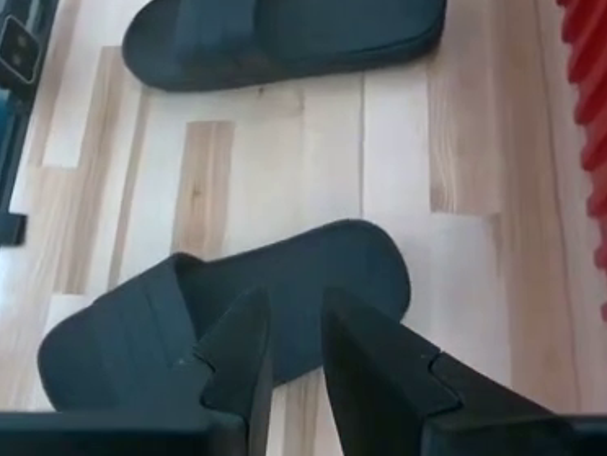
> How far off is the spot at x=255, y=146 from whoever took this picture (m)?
0.387
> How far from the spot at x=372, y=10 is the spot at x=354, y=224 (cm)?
16.2
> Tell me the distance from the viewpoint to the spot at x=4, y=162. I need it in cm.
40.9
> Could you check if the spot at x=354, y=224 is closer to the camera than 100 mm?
no
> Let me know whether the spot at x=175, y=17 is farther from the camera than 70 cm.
no
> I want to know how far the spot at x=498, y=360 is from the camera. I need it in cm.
32.5
